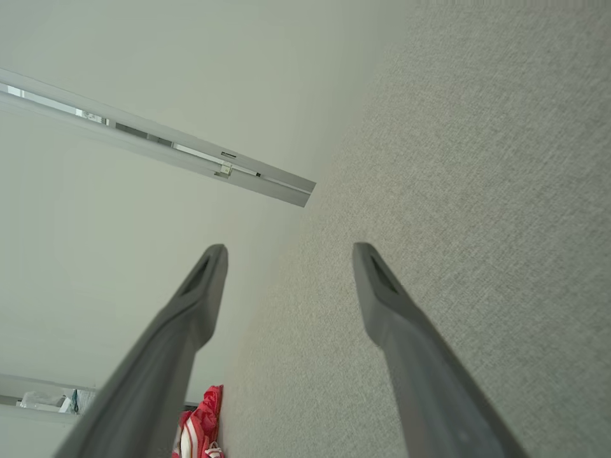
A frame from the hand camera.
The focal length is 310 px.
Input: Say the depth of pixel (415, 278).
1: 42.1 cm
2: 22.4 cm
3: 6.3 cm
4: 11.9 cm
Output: 2
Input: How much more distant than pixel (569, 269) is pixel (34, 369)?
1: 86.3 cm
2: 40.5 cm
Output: 1
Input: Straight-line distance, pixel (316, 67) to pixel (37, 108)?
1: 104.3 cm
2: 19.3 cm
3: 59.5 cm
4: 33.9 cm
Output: 3
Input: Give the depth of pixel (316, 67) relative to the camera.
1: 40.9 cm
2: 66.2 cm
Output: 2
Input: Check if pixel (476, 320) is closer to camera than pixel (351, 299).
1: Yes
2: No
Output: 1
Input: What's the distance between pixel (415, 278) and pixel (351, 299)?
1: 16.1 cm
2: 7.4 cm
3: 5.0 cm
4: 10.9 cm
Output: 2
